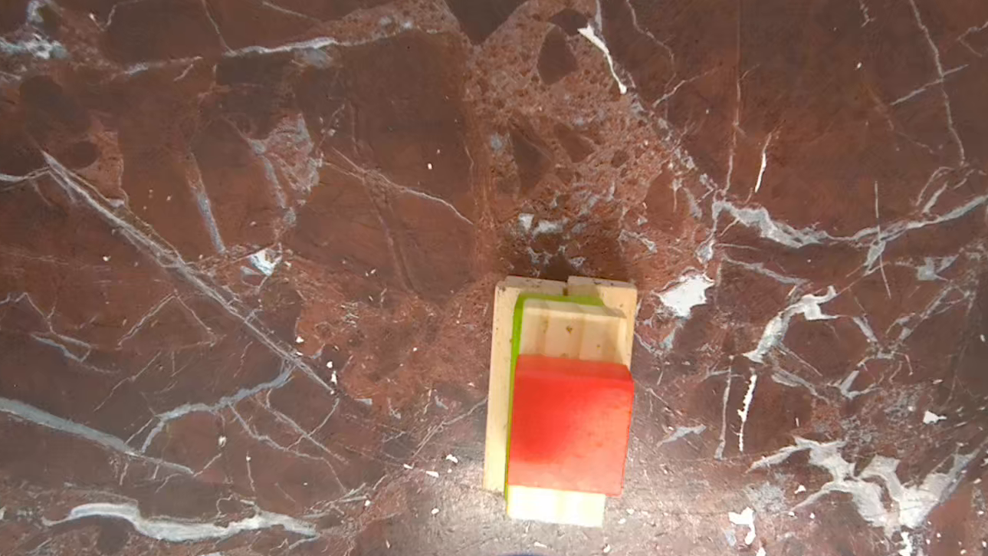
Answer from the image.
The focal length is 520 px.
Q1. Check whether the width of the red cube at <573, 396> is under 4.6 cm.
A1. Yes

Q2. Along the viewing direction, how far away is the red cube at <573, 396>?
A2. 0.129 m

